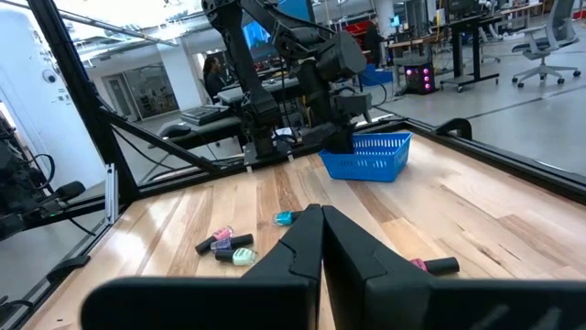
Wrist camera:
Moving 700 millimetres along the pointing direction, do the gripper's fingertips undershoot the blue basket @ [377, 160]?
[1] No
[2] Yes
1
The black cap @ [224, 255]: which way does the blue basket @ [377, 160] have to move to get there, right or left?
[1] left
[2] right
1
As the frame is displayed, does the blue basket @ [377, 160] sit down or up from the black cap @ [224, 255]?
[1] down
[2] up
2
